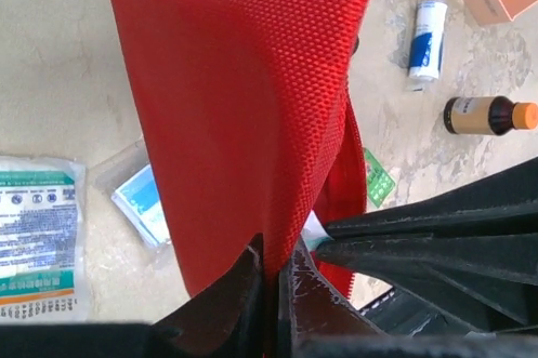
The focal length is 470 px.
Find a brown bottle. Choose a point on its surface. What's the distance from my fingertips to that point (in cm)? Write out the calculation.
Where the fingertips would meet: at (280, 242), depth ≈ 14.8 cm
Brown bottle: at (487, 115), depth ≈ 51.0 cm
Ahead = object depth - fingertip depth = 51.0 - 14.8 = 36.2 cm
Right of the fingertips ≈ 20.9 cm
Down from the fingertips ≈ -7.8 cm
Distance = sqrt(ahead^2 + right^2 + down^2) = sqrt(36.2^2 + 20.9^2 + (-7.8)^2) = 42.5 cm
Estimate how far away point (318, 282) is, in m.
0.104
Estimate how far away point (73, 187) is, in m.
0.305
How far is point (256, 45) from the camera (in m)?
0.103
